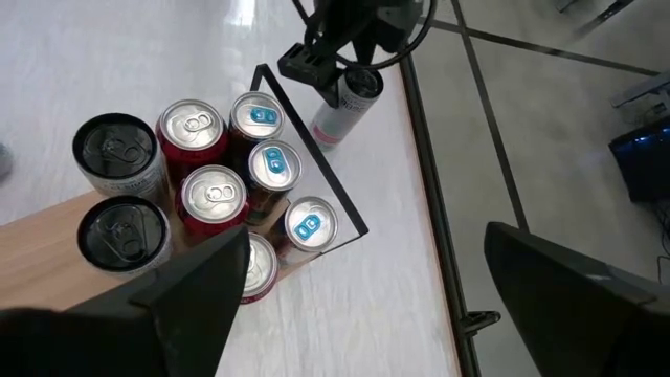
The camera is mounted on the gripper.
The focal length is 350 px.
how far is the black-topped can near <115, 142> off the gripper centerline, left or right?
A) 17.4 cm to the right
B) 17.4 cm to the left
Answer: B) 17.4 cm to the left
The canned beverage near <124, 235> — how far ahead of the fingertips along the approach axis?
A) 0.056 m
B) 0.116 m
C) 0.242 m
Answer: B) 0.116 m
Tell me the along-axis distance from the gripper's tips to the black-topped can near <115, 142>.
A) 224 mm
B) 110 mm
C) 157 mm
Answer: C) 157 mm
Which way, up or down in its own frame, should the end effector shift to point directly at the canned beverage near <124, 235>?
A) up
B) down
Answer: B) down
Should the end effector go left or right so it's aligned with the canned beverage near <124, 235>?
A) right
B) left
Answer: B) left
